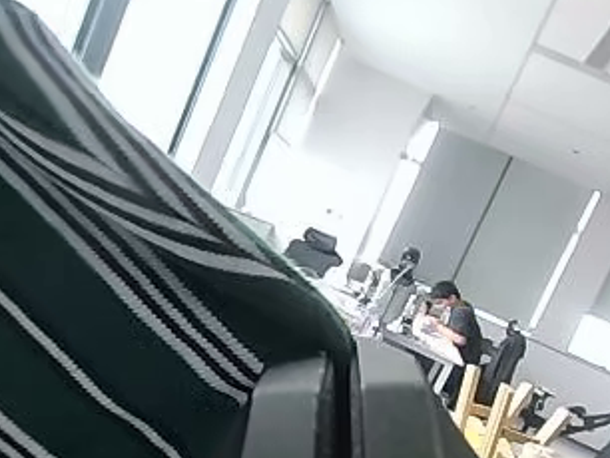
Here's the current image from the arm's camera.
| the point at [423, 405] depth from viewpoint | 3 in |
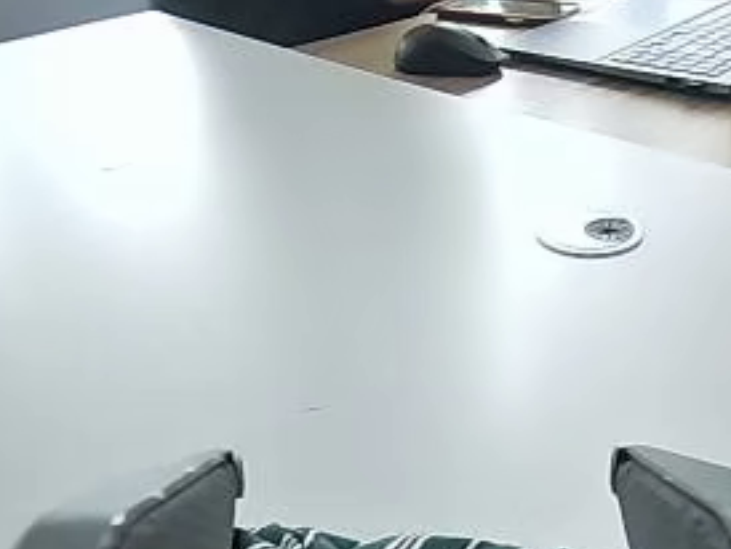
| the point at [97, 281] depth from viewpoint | 19 in |
